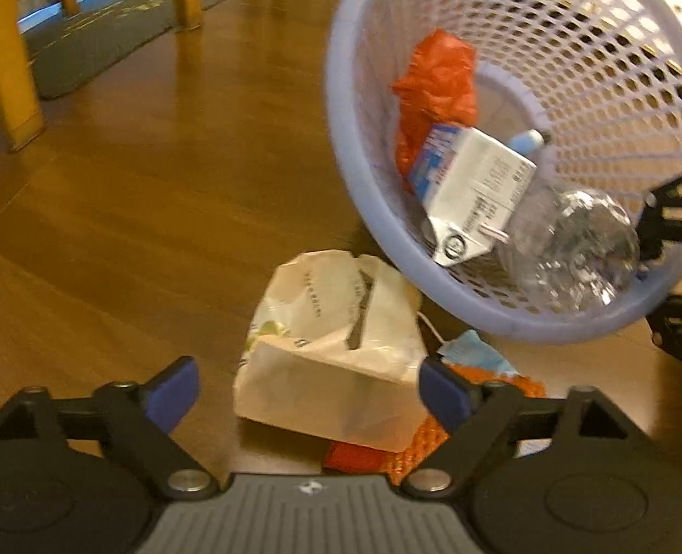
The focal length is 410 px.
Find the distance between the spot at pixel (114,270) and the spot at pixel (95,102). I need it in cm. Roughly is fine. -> It comes to 30 cm.
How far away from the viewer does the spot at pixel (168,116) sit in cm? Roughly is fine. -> I'd estimate 43 cm.
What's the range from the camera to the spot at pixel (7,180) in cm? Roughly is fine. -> Maybe 33 cm.
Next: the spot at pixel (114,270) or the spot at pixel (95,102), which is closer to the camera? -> I'd say the spot at pixel (114,270).
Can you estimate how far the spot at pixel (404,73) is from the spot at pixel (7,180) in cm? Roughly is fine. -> Close to 42 cm.
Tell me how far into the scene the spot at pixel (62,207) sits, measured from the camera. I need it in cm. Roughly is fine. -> It's about 32 cm away.
